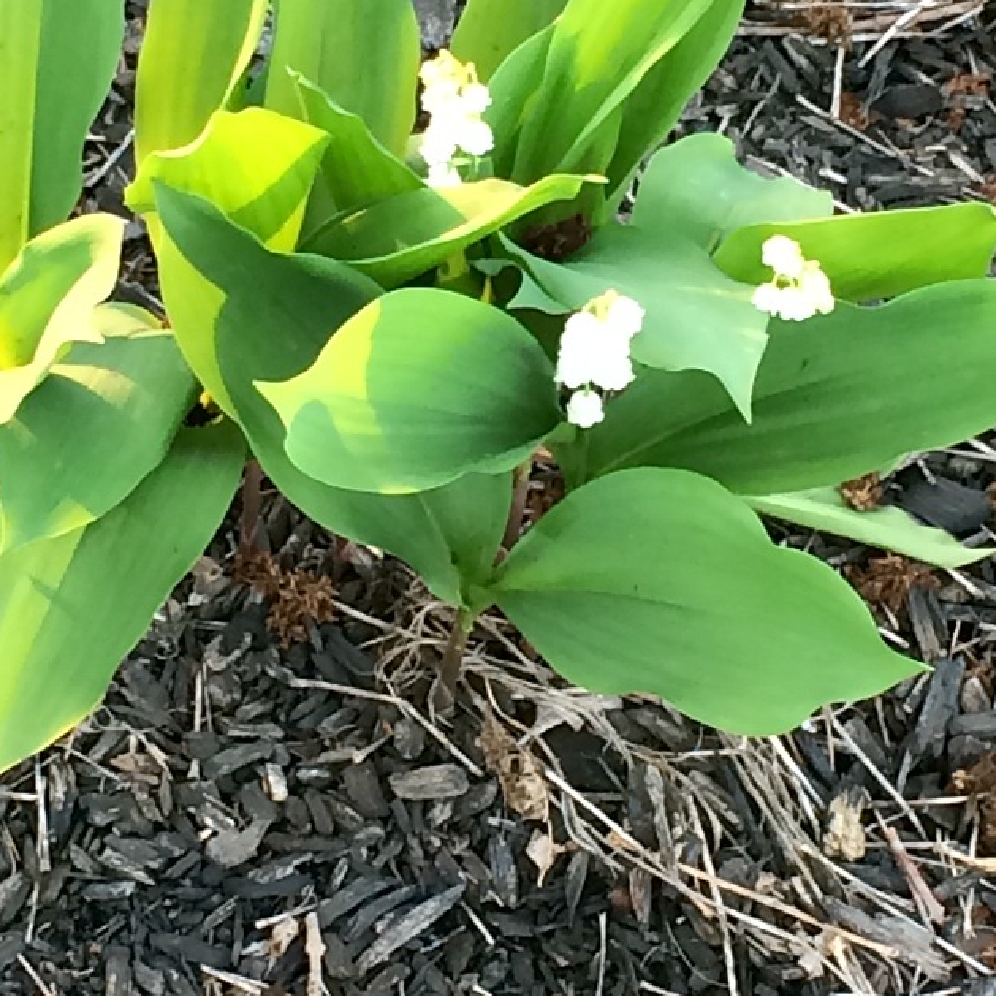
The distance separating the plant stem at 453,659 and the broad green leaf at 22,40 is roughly twenty-two centimetres.
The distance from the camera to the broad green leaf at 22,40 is sixty-six centimetres.
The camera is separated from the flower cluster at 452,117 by fifty-nine centimetres.
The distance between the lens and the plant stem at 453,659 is seventy-three centimetres.
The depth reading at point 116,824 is seventy-three centimetres.
